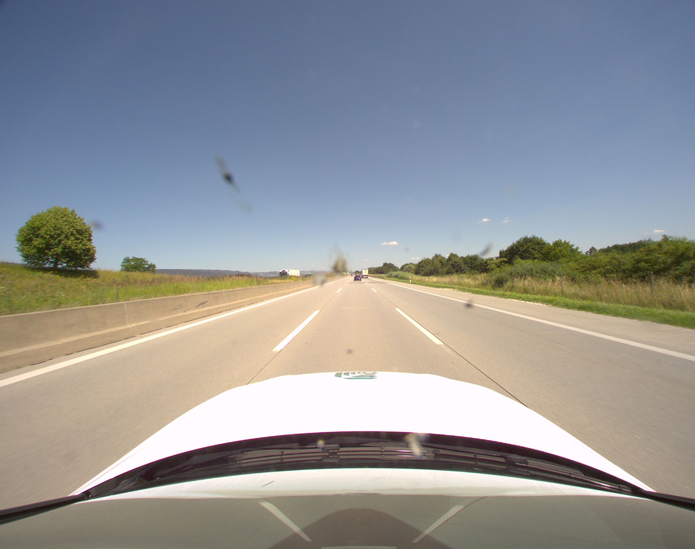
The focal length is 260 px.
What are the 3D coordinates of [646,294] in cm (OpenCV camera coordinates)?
(1330, 94, 1175)

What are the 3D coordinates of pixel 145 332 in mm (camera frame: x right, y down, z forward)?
(-5735, 1624, 7195)

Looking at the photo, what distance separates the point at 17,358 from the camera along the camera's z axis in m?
4.51

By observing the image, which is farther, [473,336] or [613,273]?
[613,273]

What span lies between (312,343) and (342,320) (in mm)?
2841

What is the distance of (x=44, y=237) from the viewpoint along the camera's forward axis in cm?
2866

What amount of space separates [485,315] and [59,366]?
11.1 meters

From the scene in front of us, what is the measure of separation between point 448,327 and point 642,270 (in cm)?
1709

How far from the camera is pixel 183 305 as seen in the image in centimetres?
906

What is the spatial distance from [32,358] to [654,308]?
61.7ft

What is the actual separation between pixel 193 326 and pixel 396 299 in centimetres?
1085

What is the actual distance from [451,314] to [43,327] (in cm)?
1081

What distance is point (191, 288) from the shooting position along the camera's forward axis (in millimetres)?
10262

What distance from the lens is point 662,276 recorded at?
581 inches

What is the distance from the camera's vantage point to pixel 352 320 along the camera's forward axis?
8.55m

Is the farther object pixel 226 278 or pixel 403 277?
pixel 403 277

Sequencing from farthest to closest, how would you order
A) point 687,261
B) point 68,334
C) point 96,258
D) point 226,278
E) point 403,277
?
1. point 403,277
2. point 96,258
3. point 687,261
4. point 226,278
5. point 68,334

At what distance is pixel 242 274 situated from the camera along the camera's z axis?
15.3m

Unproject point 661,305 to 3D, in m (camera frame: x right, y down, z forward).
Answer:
(13.13, 1.35, 11.05)

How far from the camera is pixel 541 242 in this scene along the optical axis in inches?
2201

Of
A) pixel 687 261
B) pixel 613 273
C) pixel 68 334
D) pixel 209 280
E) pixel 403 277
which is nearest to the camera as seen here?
pixel 68 334

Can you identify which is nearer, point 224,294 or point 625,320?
point 625,320

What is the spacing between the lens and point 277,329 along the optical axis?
7438 millimetres
